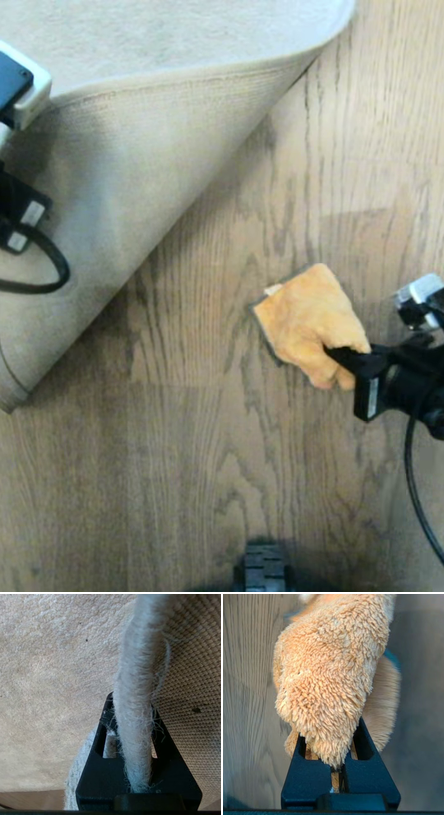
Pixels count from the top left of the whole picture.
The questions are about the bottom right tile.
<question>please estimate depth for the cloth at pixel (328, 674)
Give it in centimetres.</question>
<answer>8.7 cm</answer>
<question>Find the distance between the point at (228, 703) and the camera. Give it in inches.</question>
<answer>12.8 in</answer>
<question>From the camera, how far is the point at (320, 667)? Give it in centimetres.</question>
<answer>8.7 cm</answer>
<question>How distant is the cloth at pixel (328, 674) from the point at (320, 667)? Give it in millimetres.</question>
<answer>5 mm</answer>
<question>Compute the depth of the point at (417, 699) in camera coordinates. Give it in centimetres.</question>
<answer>15.4 cm</answer>
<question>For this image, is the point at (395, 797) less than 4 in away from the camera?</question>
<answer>Yes</answer>
